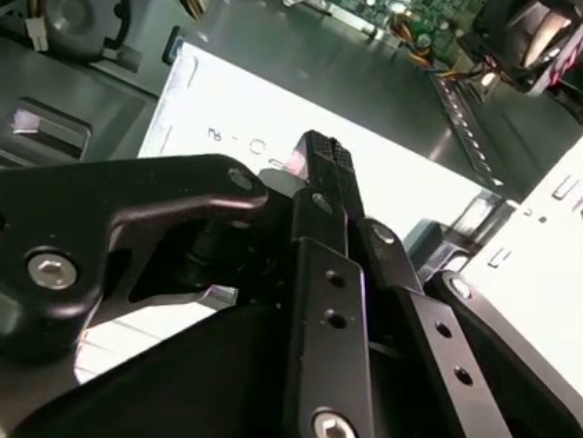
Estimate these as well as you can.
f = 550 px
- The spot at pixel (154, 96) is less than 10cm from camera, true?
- No
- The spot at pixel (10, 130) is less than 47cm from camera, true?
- Yes
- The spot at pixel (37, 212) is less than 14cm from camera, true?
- Yes
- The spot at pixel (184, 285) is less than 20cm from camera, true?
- Yes
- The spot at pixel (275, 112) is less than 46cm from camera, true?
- Yes
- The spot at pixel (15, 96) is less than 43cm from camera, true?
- Yes
